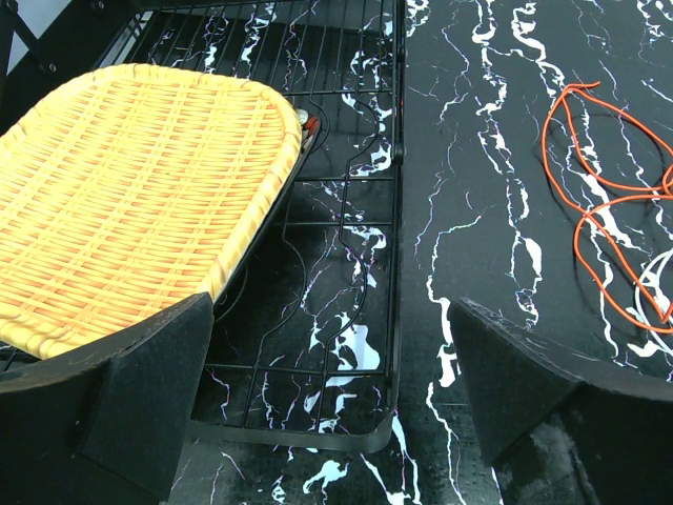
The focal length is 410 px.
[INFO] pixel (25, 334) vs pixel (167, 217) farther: pixel (167, 217)
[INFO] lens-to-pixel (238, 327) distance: 238 millimeters
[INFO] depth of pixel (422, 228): 271 millimeters
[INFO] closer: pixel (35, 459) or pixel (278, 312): pixel (35, 459)
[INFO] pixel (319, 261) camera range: 261 millimeters
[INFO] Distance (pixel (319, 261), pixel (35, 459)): 206 millimeters
